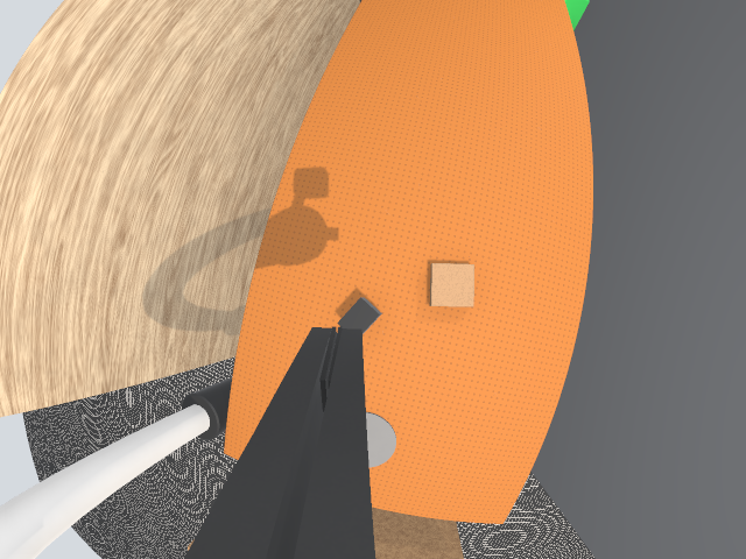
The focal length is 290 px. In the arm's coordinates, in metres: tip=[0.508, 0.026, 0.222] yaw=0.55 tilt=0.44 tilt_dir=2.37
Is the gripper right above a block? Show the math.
Block: at (360, 316)
Spot straight below the gripper: (386, 312)
Gap right in the picture ≈ -0.031 m
Gap up in the picture ≈ -0.005 m
Picture right, in the arm's axes = (cos(yaw), sin(yaw)) = (cos(0.55), sin(0.55)) = (0.853, 0.523)
Picture up, in the arm's axes = (-sin(yaw), cos(yaw)) = (-0.523, 0.853)
Move = gap right × picture right + gap up × picture up = -0.031 × (0.853, 0.523) + (-0.005) × (-0.523, 0.853) = (-0.024, -0.020) m
Goal = tip + move = (0.508, 0.026) + (-0.024, -0.020) = (0.484, 0.006) m
Length of the move = √((-0.024)² + (-0.020)²) = 0.031 m
Lined up (within 0.02 m)? 0.031 ≥ 0.02, so no
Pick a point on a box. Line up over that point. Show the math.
Box: at (451, 284)
Spot straight below the gripper: (386, 312)
Gap right in the picture ≈ 0.089 m
Gap up in the picture ≈ 0.040 m
Picture right, in the arm's axes = (cos(yaw), sin(yaw)) = (cos(0.55), sin(0.55)) = (0.853, 0.523)
Picture up, in the arm's axes = (-sin(yaw), cos(yaw)) = (-0.523, 0.853)
Move = gap right × picture right + gap up × picture up = 0.089 × (0.853, 0.523) + 0.040 × (-0.523, 0.853) = (0.055, 0.081) m
Goal = tip + move = (0.508, 0.026) + (0.055, 0.081) = (0.563, 0.107) m
Length of the move = √(0.055² + 0.081²) = 0.098 m
Already lined up (within 0.02 m)? 0.098 ≥ 0.02, so no
